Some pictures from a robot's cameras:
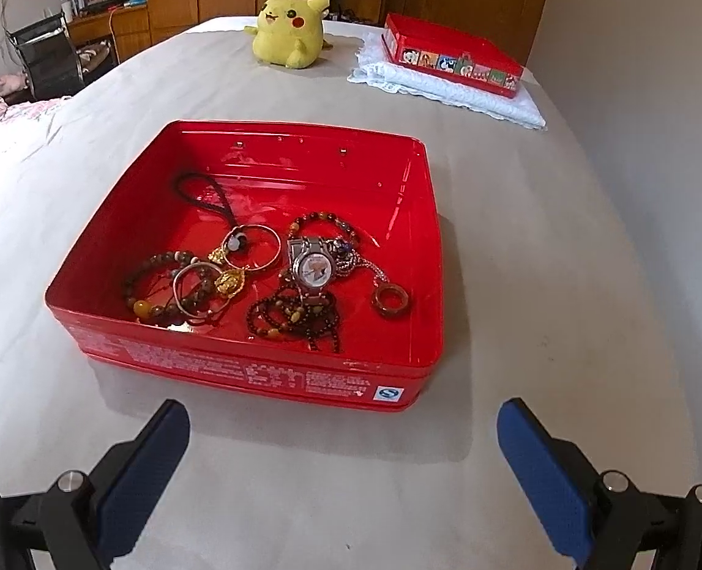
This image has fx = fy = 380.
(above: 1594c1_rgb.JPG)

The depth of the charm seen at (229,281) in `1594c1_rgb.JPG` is 27 centimetres.
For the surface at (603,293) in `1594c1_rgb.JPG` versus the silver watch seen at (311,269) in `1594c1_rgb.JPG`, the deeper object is the surface at (603,293) in `1594c1_rgb.JPG`.
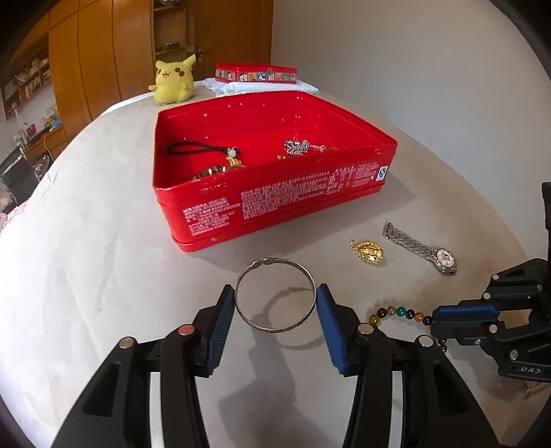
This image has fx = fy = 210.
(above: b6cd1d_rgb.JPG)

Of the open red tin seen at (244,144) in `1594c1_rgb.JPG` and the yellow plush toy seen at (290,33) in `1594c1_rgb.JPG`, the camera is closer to the open red tin.
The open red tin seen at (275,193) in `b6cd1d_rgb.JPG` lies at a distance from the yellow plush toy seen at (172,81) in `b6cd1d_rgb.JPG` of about 56 centimetres.
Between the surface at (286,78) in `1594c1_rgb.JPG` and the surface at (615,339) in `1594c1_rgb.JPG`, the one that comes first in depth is the surface at (615,339) in `1594c1_rgb.JPG`.
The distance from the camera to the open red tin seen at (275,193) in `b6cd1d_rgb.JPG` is 16 centimetres.
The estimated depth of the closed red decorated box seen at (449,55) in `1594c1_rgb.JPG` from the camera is 55 centimetres.
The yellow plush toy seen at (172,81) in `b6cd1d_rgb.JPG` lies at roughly 43 centimetres from the camera.
